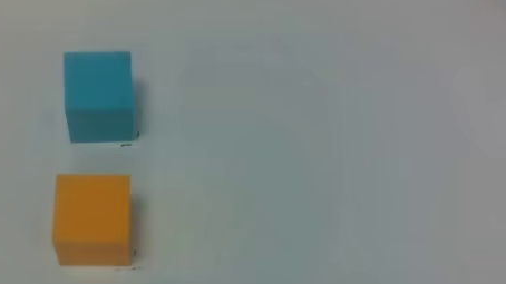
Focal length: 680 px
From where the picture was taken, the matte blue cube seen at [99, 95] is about 16 inches away.
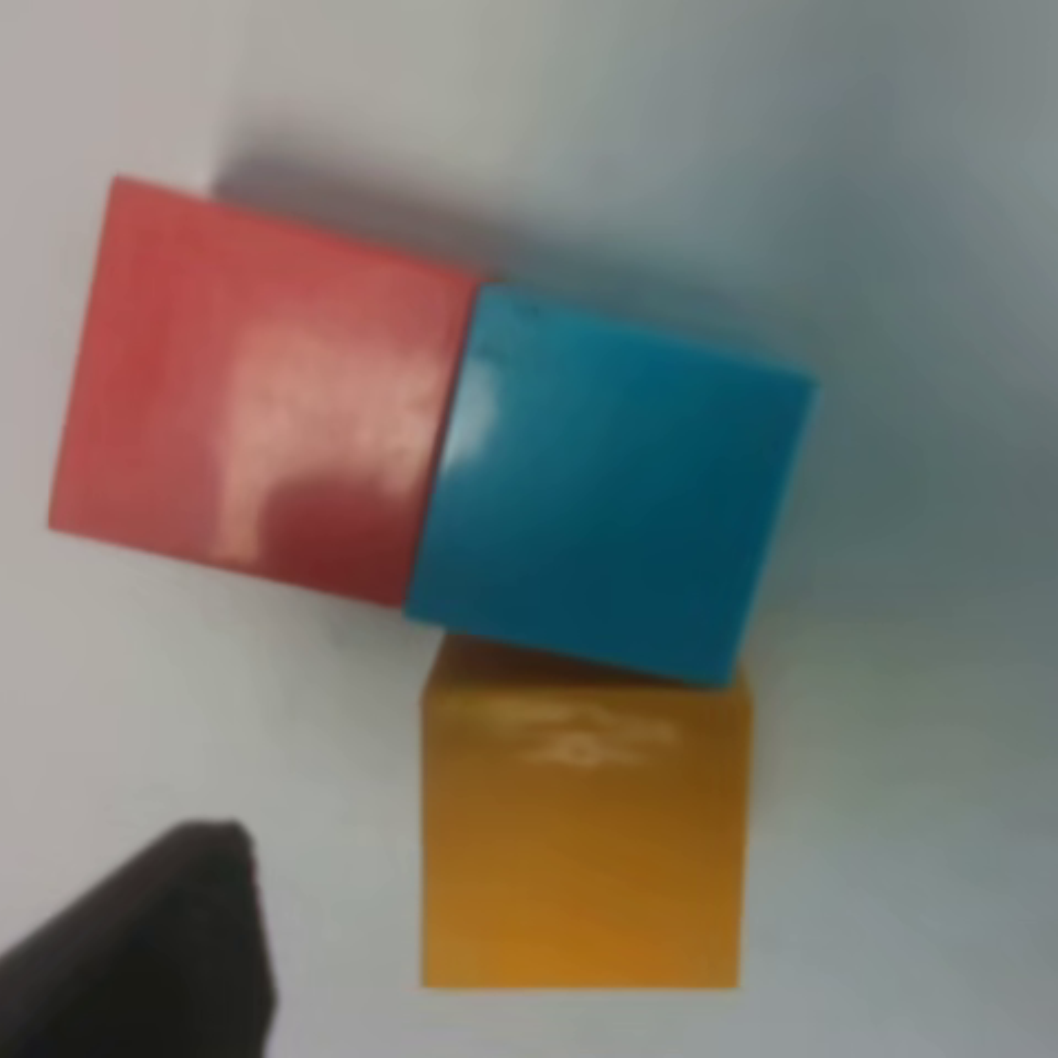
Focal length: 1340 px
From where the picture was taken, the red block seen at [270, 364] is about 6 inches away.
